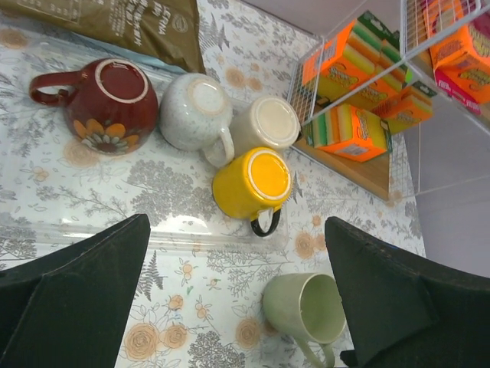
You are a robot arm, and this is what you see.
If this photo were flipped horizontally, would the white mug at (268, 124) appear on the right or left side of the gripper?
Left
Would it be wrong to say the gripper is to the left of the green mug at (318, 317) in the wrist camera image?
No
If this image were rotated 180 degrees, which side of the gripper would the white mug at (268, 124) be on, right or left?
Left
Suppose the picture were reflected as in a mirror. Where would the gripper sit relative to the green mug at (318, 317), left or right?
Right
